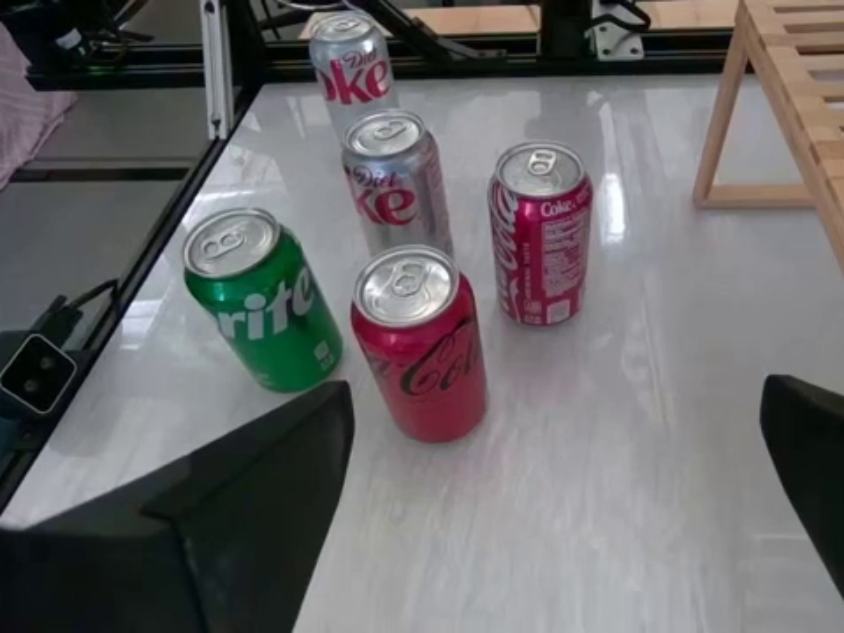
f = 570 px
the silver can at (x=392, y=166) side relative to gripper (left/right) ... left
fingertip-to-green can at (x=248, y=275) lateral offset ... 150 millimetres left
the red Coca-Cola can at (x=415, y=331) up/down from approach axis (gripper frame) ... 50 millimetres down
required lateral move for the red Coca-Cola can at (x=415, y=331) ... left
